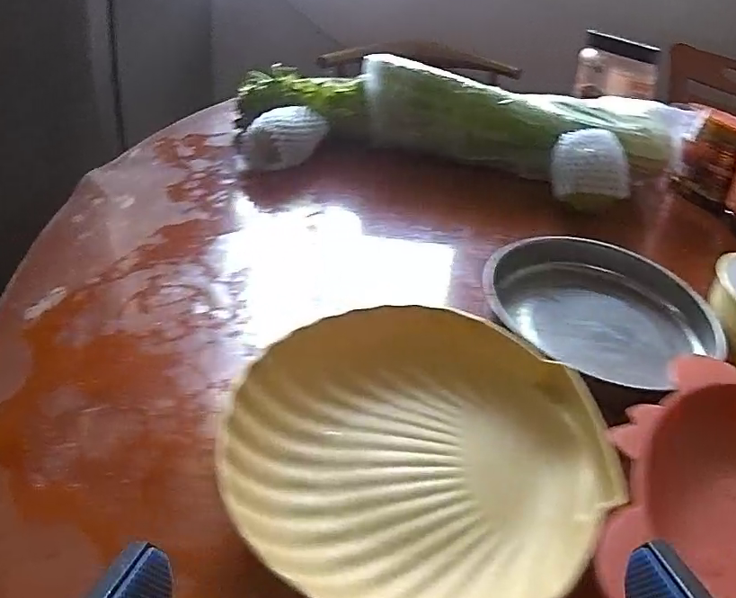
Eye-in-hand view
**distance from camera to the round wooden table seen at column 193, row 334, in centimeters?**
27.2 cm.

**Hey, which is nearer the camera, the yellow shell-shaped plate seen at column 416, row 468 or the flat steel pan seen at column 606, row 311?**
The yellow shell-shaped plate.

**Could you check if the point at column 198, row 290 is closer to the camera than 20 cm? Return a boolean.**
False

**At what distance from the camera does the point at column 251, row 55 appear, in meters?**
1.338 m.

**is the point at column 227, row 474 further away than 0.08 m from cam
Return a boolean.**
True

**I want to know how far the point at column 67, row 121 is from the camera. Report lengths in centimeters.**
78.7 cm.

